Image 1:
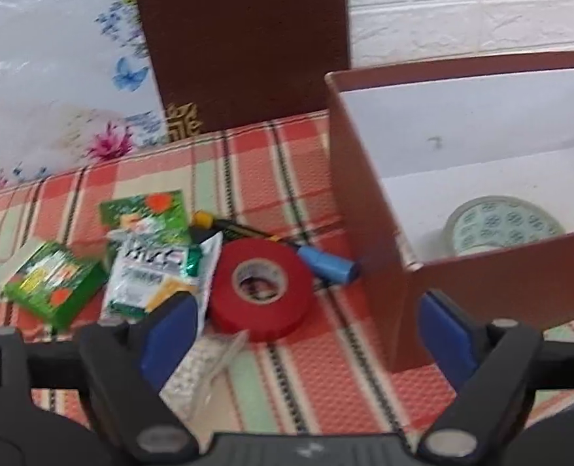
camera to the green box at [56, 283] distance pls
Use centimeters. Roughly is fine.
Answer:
32 centimeters
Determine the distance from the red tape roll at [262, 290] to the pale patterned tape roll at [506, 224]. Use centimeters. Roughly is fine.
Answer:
17 centimeters
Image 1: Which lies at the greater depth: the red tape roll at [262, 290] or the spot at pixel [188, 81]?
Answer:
The spot at pixel [188, 81]
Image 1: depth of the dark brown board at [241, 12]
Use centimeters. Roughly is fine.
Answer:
43 centimeters
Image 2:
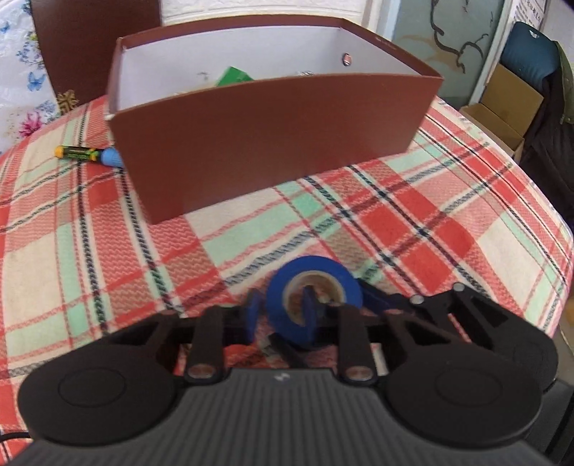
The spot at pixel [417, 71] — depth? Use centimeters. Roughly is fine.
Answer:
21 centimeters
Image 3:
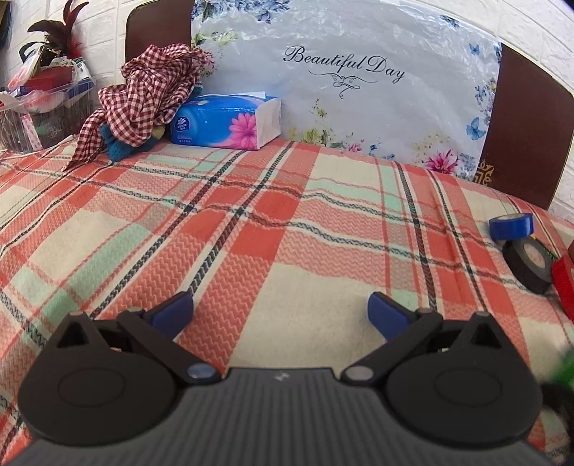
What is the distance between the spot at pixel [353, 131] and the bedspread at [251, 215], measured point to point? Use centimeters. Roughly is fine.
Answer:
24 centimeters
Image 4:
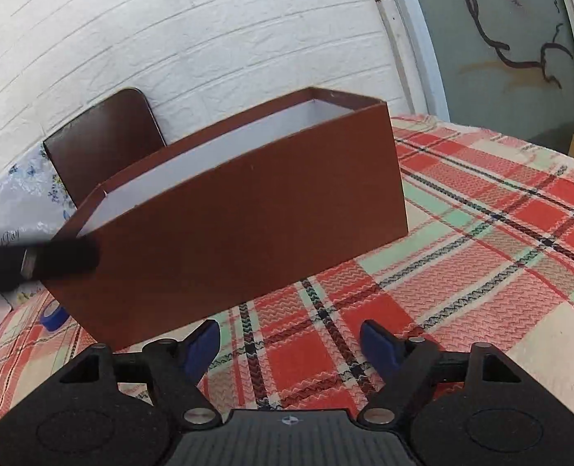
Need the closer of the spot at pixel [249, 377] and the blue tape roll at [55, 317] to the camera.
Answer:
The spot at pixel [249, 377]
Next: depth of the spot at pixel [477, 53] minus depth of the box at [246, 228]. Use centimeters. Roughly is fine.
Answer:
34 centimeters
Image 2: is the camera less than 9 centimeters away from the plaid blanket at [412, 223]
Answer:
No
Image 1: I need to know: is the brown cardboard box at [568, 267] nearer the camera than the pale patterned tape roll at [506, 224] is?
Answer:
Yes
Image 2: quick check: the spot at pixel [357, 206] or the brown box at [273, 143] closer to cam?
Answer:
The brown box at [273, 143]
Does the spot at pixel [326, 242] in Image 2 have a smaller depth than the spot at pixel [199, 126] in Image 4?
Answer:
Yes
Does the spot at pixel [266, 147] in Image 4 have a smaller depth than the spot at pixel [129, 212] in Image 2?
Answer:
Yes
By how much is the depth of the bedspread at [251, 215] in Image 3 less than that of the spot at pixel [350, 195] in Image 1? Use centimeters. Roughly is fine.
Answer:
11 centimeters
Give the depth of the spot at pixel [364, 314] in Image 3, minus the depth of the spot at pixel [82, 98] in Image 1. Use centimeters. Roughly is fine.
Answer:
-30 centimeters
